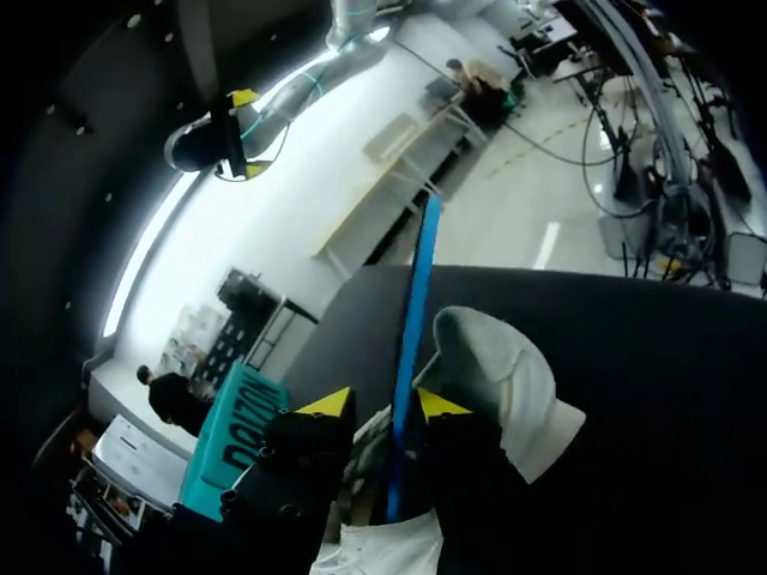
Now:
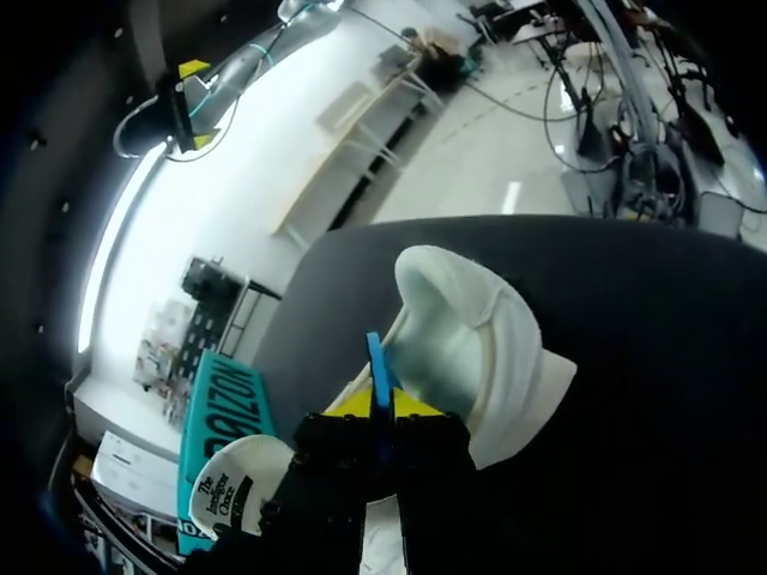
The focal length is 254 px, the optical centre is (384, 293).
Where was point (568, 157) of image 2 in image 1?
[605, 201]
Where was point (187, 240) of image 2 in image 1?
[227, 250]
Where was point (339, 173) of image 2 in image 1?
[383, 203]
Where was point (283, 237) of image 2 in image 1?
[323, 261]
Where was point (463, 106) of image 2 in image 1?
[506, 142]
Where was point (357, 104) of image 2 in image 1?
[403, 136]
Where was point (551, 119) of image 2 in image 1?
[589, 163]
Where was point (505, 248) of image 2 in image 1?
[533, 304]
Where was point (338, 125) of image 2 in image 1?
[384, 155]
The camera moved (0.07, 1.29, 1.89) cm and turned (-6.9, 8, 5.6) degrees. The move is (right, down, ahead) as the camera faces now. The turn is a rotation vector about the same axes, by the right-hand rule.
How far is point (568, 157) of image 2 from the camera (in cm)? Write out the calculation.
In image 1: (605, 201)
Lens distortion: too large to triangulate
Depth by eye: about 60.7 cm
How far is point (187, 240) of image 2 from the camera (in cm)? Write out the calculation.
In image 1: (227, 250)
Lens distortion: too large to triangulate
Depth by eye: about 207.3 cm
